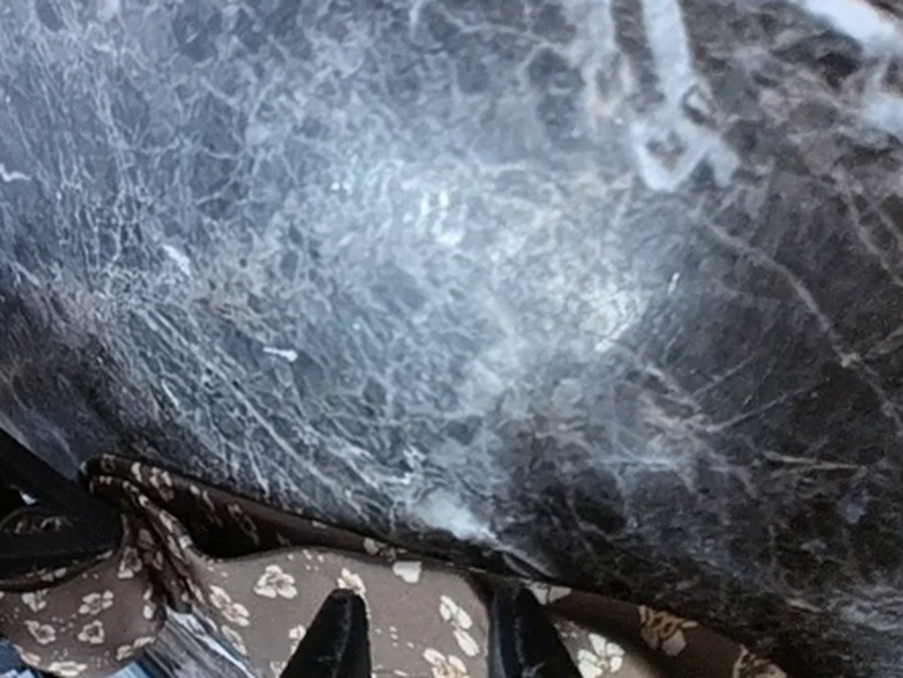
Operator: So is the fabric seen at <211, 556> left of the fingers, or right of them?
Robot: Should be left.
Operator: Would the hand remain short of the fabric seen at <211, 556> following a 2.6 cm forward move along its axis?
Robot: yep
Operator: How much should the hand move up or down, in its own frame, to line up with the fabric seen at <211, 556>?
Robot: Move 5.5 cm down.
